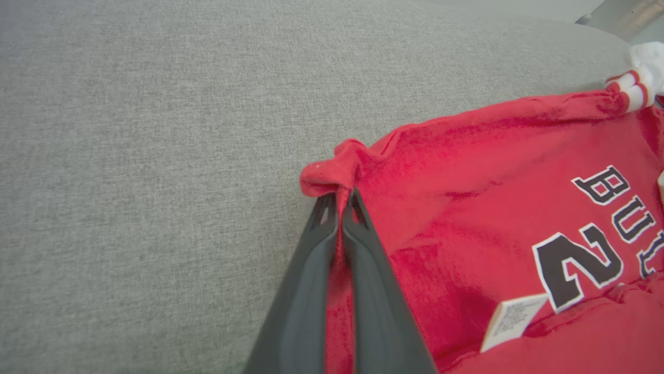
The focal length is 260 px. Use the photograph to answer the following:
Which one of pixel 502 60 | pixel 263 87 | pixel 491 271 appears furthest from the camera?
pixel 502 60

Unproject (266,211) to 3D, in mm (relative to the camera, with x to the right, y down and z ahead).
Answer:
(-34, 17, 131)

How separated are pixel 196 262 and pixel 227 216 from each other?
0.081ft

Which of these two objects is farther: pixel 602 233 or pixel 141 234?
pixel 602 233

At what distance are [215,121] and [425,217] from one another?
0.13m

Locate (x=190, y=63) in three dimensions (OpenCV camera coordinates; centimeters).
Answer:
(-9.1, -7.4, 16.0)

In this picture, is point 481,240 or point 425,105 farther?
point 425,105

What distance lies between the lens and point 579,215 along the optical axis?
0.574 ft

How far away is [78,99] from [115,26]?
0.07 metres

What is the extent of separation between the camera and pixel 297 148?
15.0 cm

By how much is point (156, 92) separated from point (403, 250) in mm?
169

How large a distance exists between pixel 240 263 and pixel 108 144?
9.4 centimetres

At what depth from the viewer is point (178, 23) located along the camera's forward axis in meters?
0.17

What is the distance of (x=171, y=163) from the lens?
0.13m

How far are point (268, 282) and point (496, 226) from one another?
0.14 metres

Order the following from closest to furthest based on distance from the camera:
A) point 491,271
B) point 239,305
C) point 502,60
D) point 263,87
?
point 239,305, point 491,271, point 263,87, point 502,60

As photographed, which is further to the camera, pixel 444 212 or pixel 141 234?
pixel 444 212

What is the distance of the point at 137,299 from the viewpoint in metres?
0.10

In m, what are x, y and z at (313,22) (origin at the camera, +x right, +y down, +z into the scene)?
(-0.015, -0.129, 0.205)

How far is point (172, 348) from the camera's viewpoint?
10.2cm

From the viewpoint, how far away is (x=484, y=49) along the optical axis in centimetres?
24.3

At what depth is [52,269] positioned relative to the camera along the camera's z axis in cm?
10.2

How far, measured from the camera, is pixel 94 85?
0.14 meters
